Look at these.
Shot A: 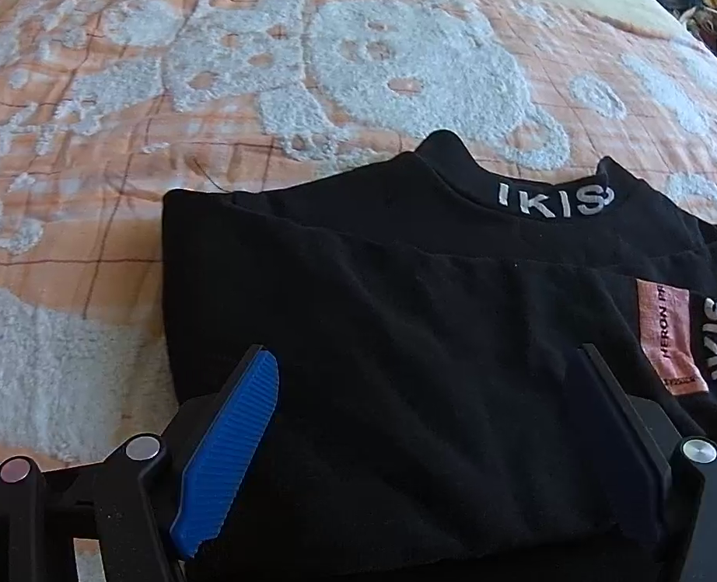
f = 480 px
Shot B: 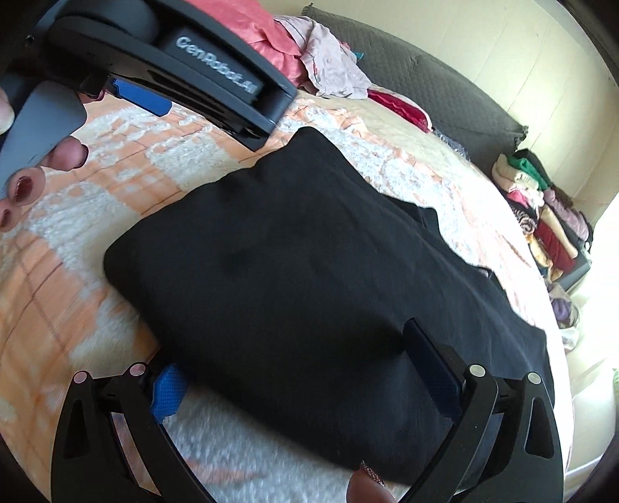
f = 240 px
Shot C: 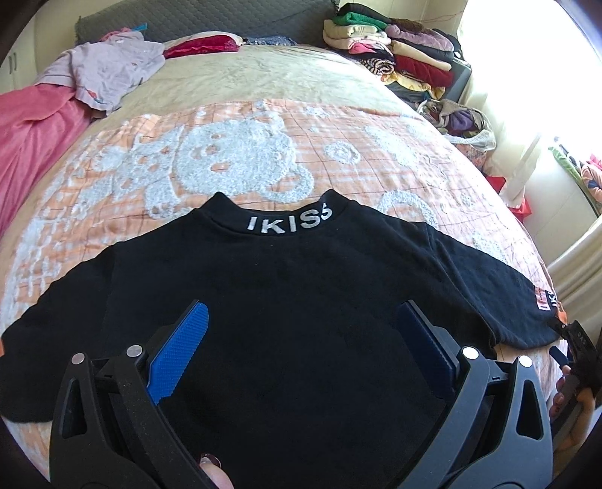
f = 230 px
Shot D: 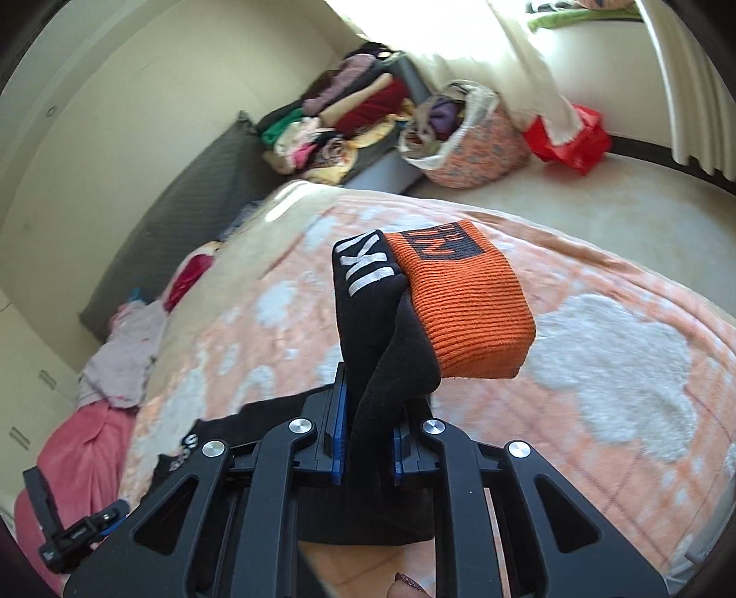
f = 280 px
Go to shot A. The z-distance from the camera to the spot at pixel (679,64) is 481 mm.
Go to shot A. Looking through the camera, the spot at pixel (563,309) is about 215 mm away.
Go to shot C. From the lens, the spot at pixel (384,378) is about 161 mm away.
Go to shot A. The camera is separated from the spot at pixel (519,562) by 158 mm.
